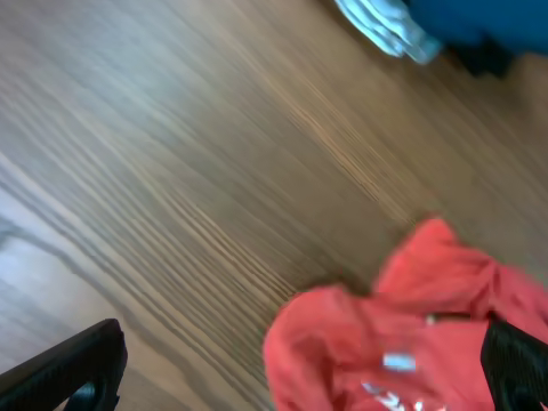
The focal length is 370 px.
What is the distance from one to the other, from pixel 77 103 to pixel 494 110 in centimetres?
40.7

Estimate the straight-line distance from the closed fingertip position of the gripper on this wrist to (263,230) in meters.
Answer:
0.261

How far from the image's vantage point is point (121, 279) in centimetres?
34.3

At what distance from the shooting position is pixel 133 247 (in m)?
0.341

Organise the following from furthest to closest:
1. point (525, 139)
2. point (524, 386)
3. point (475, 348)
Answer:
point (525, 139) → point (475, 348) → point (524, 386)

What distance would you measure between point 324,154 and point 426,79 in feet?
0.436

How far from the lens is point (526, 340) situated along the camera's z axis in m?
0.074

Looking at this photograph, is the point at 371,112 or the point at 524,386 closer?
the point at 524,386

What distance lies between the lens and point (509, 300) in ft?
1.225

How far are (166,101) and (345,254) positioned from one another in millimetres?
220

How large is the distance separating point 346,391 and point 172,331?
0.180 meters

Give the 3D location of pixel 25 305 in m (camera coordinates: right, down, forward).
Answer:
(-0.212, 0.086, 0.334)

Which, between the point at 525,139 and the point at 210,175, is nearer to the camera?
the point at 210,175

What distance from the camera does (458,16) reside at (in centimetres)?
26.6

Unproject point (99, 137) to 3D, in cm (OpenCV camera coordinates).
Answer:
(-14.8, -5.8, 33.0)

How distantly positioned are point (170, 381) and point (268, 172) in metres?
0.217

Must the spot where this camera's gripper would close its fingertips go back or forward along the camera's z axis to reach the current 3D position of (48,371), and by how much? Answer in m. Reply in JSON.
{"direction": "back", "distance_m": 0.023}

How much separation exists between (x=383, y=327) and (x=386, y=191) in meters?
0.136

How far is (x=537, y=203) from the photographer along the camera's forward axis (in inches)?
15.58

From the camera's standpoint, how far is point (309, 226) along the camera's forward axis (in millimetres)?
361

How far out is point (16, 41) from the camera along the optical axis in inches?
12.44

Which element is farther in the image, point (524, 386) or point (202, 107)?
point (202, 107)

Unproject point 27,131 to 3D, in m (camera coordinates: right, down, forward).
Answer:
(-0.203, -0.061, 0.323)

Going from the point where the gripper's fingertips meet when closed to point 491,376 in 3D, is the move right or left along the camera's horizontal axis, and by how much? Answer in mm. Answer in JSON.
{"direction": "right", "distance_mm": 45}

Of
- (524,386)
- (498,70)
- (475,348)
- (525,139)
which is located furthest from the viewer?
(525,139)

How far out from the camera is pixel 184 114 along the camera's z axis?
1.107ft

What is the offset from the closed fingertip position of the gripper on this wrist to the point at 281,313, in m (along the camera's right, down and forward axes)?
(0.000, 0.071, 0.267)
